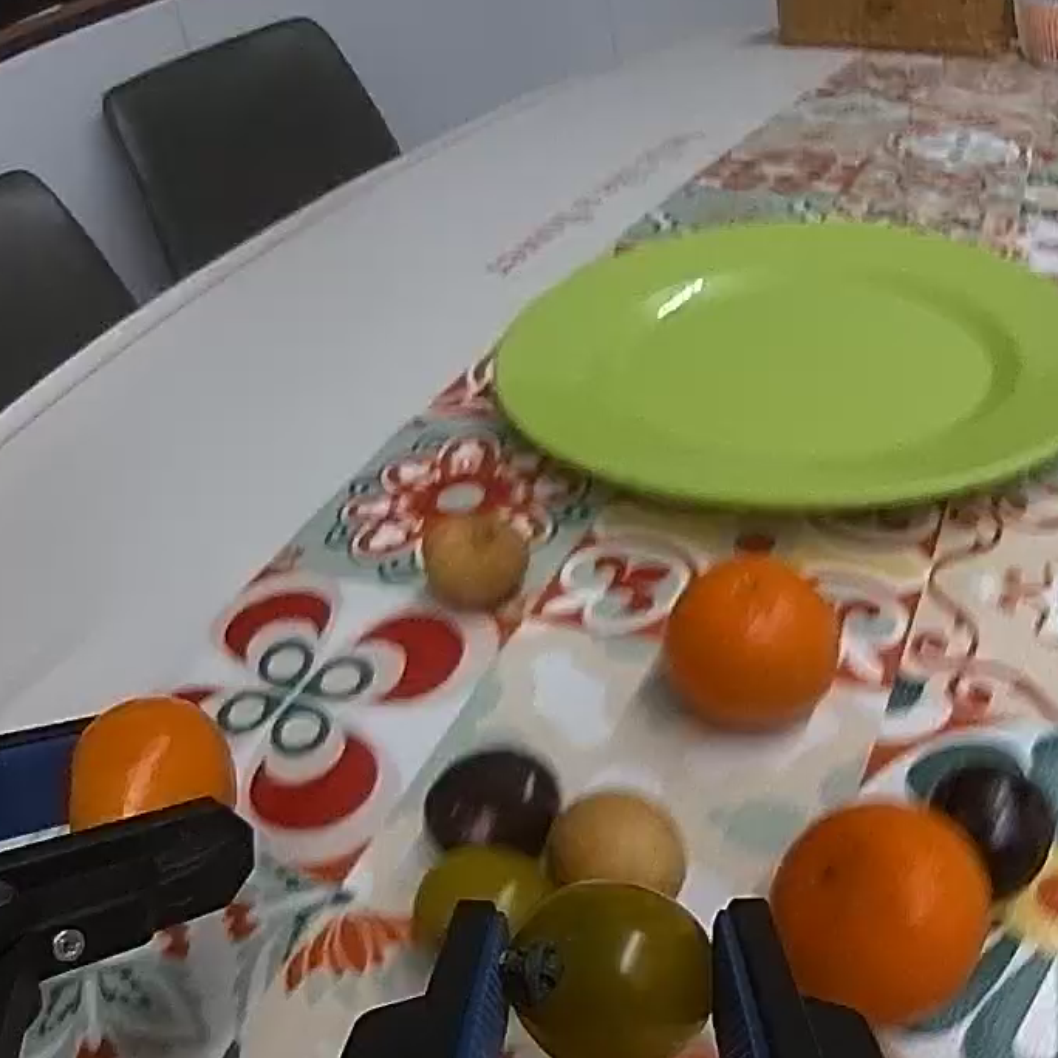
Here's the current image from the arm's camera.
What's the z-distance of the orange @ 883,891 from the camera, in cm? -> It's roughly 14.7 cm from the lens.
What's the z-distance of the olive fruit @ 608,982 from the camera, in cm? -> It's roughly 10.8 cm from the lens.
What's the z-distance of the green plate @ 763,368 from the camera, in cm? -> It's roughly 32.9 cm from the lens.
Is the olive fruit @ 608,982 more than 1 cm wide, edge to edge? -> Yes
